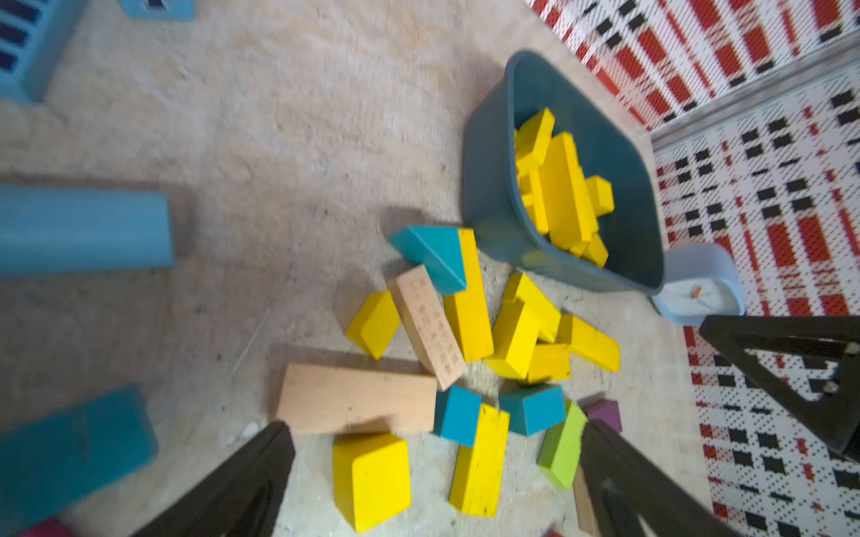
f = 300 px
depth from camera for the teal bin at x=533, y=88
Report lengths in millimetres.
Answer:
270 mm
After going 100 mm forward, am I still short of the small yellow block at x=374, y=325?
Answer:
no
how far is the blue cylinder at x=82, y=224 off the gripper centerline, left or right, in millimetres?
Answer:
122 mm to the left
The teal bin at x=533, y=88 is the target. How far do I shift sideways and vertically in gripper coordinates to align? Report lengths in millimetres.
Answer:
88 mm to the right; 98 mm up
